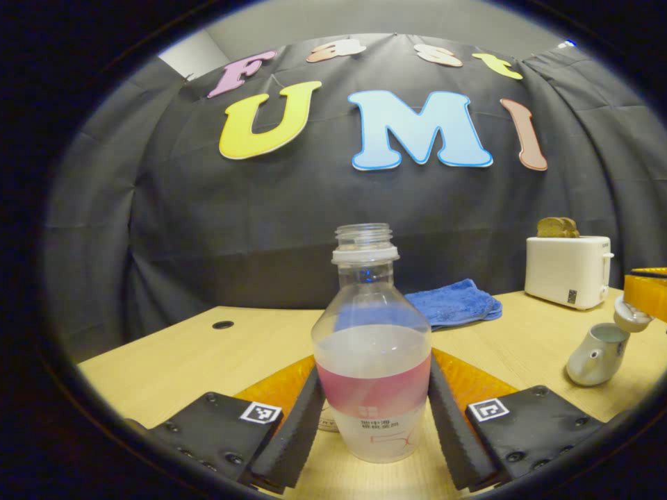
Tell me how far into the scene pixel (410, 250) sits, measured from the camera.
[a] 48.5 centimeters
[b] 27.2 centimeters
a
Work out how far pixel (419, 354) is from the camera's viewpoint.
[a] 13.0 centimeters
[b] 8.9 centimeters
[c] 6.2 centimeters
b
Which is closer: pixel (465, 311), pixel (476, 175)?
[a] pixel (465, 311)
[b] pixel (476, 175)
a
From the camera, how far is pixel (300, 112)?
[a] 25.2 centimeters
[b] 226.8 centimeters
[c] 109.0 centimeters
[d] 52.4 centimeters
d
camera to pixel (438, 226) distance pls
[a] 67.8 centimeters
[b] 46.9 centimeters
b
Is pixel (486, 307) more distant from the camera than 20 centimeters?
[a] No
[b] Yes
b
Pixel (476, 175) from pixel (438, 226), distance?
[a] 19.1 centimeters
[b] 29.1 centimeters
a
